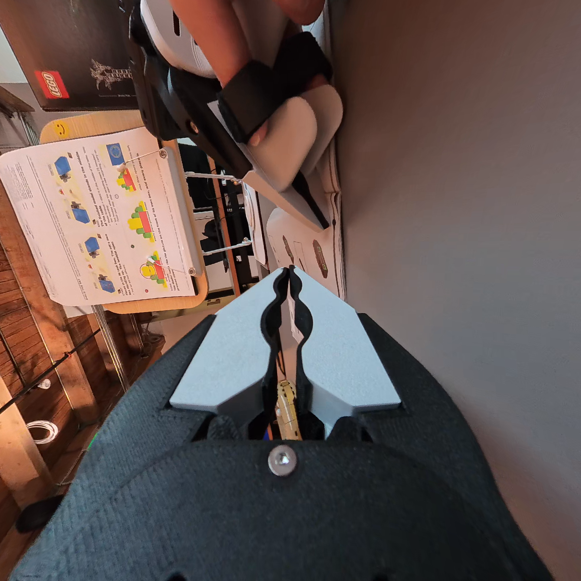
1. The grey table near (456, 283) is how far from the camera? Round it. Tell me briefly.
About 9 centimeters.
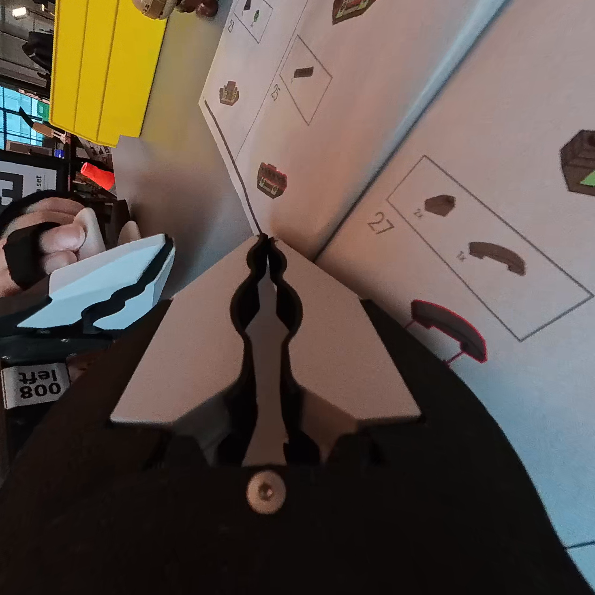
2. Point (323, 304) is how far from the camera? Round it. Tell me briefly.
About 10 centimeters.
